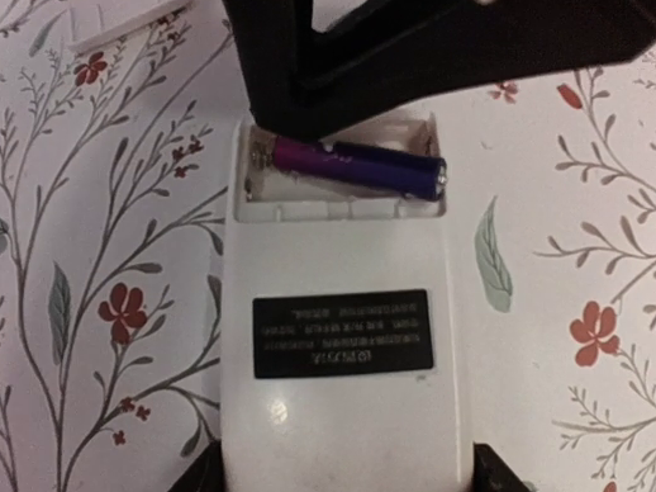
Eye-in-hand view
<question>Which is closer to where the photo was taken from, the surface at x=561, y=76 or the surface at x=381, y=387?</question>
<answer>The surface at x=381, y=387.</answer>
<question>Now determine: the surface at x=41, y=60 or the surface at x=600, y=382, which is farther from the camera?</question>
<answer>The surface at x=41, y=60.</answer>
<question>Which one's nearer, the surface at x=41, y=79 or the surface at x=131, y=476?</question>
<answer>The surface at x=131, y=476.</answer>
